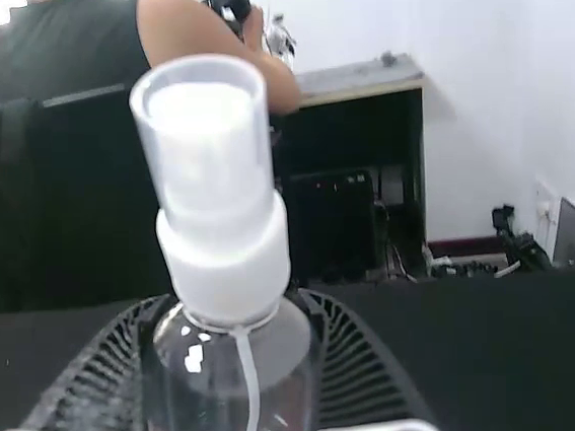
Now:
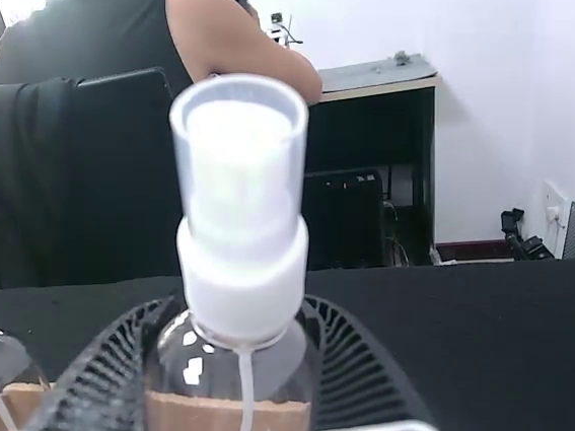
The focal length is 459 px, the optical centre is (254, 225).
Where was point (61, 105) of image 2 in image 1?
[27, 125]
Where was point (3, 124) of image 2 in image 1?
out of view
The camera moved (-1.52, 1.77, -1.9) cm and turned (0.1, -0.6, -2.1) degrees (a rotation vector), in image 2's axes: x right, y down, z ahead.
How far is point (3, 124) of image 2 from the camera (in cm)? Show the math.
Match in image 1: out of view, so can't triangulate
Depth ≈ 48.0 cm
